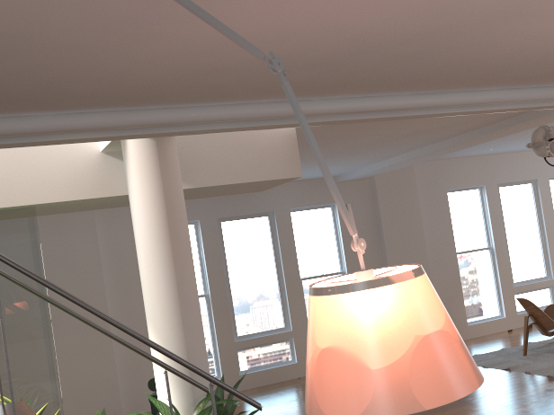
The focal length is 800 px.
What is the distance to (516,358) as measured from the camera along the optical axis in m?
9.55

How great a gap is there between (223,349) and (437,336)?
9371mm

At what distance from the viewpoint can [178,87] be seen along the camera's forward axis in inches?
115

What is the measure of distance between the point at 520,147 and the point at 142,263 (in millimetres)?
8601

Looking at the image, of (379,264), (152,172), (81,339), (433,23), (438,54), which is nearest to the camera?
(433,23)

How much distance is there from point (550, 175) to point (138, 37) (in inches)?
467

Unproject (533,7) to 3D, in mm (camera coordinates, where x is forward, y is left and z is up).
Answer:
(2474, -808, 630)

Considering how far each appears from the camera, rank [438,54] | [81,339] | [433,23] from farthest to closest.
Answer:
[81,339]
[438,54]
[433,23]

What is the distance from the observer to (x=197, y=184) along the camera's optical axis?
5759 mm

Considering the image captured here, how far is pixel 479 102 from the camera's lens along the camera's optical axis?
3.80 metres

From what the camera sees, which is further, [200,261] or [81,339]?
[200,261]

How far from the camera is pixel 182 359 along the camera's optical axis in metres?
3.45

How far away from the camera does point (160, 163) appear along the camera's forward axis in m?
4.83

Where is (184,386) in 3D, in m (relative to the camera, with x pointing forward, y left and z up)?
(4.73, 0.54, -1.06)

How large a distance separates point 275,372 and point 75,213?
338 centimetres

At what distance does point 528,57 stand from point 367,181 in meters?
8.50

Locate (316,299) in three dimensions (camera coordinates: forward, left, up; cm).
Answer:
(149, -7, -17)

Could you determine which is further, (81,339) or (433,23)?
(81,339)

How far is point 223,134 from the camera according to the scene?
5877mm

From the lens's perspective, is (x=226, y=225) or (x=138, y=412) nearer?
(x=138, y=412)

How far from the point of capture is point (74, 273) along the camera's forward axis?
9894 mm

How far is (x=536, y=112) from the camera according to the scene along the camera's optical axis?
7.42 meters

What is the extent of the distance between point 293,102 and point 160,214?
3426mm
